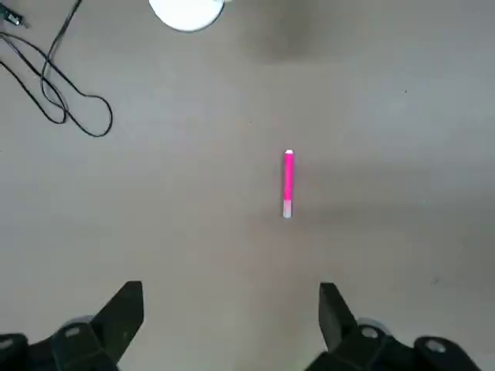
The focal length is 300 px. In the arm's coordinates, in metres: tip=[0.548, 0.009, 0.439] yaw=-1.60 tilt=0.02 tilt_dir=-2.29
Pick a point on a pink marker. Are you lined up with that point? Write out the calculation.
Pink marker: at (288, 183)
Spot straight below the gripper: (244, 183)
Error right in the image ≈ 0.084 m
Error up in the image ≈ 0.001 m
Image right, in the arm's axes = (cos(yaw), sin(yaw)) = (cos(-1.60), sin(-1.60)) = (-0.029, -1.000)
Image up, in the arm's axes = (-sin(yaw), cos(yaw)) = (1.000, -0.029)
Move = error right · image right + error up · image up = 0.084 · (-0.029, -1.000) + 0.001 · (1.000, -0.029) = (-0.001, -0.084) m
New position = tip + move = (0.548, 0.009) + (-0.001, -0.084) = (0.547, -0.075) m
Length of the move = √((-0.001)² + (-0.084)²) = 0.084 m
Lined up (within 0.02 m)? 0.084 ≥ 0.02, so no
